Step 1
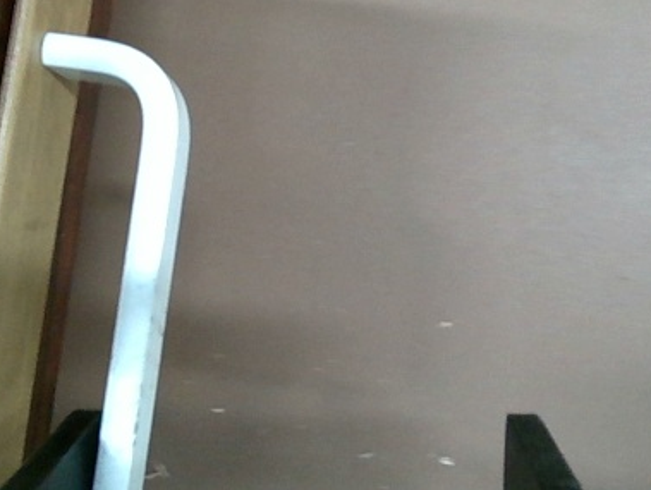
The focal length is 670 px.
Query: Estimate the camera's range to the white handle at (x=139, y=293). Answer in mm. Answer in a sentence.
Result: The white handle at (x=139, y=293) sits 138 mm from the camera.
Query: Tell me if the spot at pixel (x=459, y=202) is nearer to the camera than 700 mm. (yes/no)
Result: yes
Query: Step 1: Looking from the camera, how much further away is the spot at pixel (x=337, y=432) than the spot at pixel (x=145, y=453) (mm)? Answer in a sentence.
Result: The depth offset of the spot at pixel (x=337, y=432) relative to the spot at pixel (x=145, y=453) is 142 mm.
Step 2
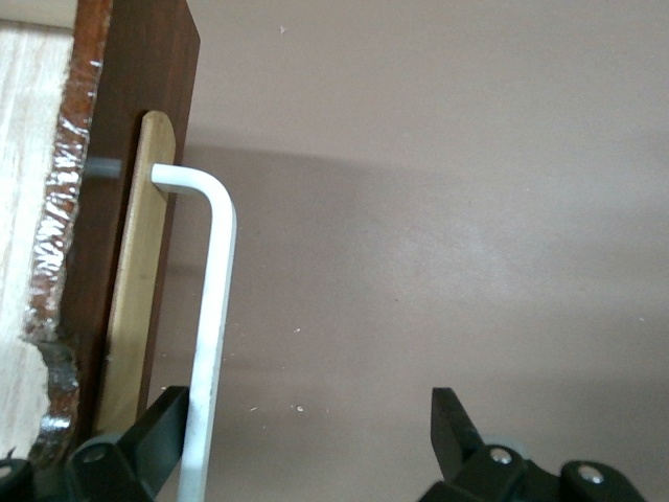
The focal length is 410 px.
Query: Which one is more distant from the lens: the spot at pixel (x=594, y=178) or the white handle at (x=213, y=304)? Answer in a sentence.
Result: Between the spot at pixel (x=594, y=178) and the white handle at (x=213, y=304), the more distant from the lens is the spot at pixel (x=594, y=178).
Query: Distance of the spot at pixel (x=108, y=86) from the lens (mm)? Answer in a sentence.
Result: The spot at pixel (x=108, y=86) has a depth from the camera of 121 mm.
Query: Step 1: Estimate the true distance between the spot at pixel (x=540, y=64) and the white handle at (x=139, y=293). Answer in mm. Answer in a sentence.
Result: The distance separating the spot at pixel (x=540, y=64) and the white handle at (x=139, y=293) is roughly 210 mm.
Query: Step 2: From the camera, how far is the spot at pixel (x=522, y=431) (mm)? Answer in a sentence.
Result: Along the camera's viewing axis, the spot at pixel (x=522, y=431) is 298 mm out.
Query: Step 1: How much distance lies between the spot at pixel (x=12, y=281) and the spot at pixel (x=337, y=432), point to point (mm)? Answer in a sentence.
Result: A string stretched from the spot at pixel (x=12, y=281) to the spot at pixel (x=337, y=432) would measure 171 mm.
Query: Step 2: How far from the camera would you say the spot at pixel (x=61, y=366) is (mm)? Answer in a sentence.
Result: The picture puts the spot at pixel (x=61, y=366) at a depth of 115 mm.
